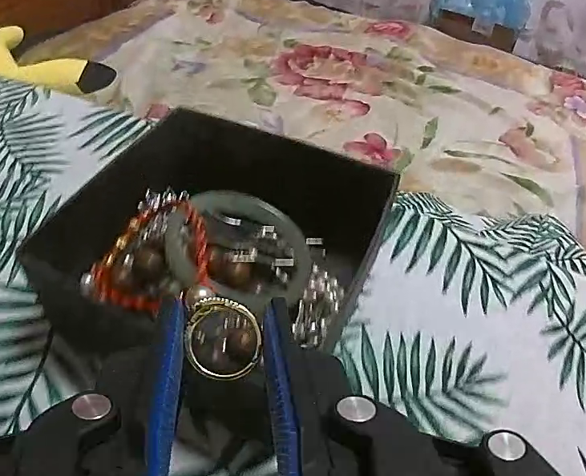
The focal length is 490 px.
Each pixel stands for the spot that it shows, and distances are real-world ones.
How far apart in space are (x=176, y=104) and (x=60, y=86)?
0.25 m

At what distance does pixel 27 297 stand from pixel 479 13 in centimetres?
184.6

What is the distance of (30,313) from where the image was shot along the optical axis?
8.79 inches

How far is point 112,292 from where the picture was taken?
8.29 inches

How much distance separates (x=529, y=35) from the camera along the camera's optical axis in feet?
5.51

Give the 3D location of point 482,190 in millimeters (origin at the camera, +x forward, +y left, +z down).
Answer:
(788, -321, -74)

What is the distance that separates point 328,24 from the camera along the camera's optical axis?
4.037 feet

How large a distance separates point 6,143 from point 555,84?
1246 mm

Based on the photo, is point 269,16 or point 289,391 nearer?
point 289,391

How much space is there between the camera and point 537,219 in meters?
0.55

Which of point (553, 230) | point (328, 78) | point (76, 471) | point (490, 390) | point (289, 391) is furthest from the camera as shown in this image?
point (328, 78)

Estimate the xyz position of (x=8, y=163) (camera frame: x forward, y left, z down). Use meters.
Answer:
(0.302, 0.198, -0.050)

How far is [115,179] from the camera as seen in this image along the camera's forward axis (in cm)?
22.8

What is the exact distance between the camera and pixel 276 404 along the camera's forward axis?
0.09m

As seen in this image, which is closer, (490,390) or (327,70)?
(490,390)

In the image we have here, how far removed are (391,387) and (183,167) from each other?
6.40 inches

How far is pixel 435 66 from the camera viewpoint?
1.11 meters

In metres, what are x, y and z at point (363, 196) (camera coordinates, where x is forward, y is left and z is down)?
(0.243, -0.035, -0.020)

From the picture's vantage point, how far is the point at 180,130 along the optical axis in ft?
0.86

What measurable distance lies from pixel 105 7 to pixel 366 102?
2.682ft

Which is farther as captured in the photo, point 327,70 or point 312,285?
point 327,70

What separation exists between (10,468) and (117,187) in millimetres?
182

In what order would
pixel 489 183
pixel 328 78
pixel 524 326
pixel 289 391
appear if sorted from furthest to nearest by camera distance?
pixel 328 78 > pixel 489 183 > pixel 524 326 > pixel 289 391
